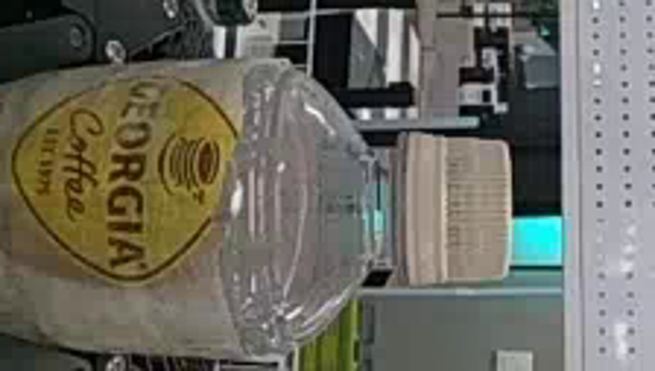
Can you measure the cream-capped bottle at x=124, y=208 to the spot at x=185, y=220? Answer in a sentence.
The actual distance between the cream-capped bottle at x=124, y=208 and the spot at x=185, y=220 is close to 1.0cm.

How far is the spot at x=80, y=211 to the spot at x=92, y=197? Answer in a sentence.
The distance of the spot at x=80, y=211 from the spot at x=92, y=197 is about 0.3cm.

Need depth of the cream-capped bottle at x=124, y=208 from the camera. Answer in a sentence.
In this image, the depth of the cream-capped bottle at x=124, y=208 is roughly 10.6cm.

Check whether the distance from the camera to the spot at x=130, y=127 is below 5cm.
No.

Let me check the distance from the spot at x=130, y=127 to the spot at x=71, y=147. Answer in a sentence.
Measured in 3D, the distance from the spot at x=130, y=127 to the spot at x=71, y=147 is 1.0cm.

